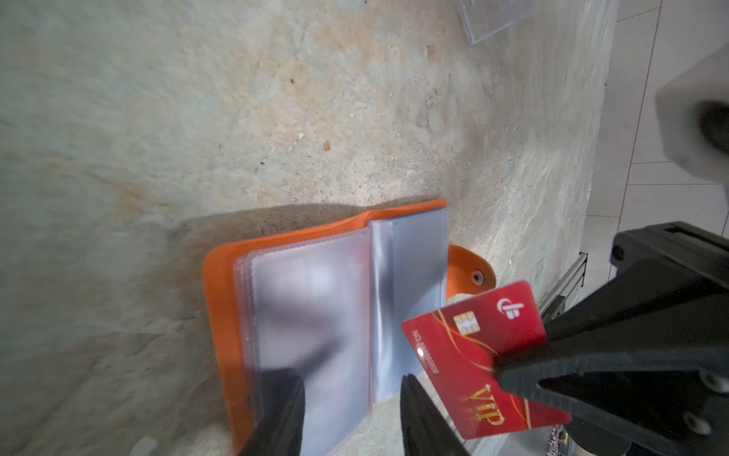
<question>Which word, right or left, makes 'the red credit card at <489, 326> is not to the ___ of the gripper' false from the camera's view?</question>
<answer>right</answer>
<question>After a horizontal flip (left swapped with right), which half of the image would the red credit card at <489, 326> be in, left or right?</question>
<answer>left</answer>
